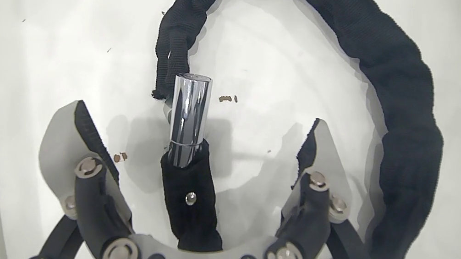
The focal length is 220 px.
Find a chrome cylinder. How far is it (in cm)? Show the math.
Location: (189, 119)
Edge pixels: (170, 118), (205, 123)
Apparent size = sqrt((205 - 170)**2 + (123 - 118)**2) = 35 px
Physical size ~ 1.9 cm
Depth = focal length * physical size / apparent size = 220 * 1.9 / 35 = 11.9 cm
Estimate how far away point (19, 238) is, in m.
0.144
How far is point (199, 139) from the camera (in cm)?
11.6
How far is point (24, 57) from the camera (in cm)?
16.2
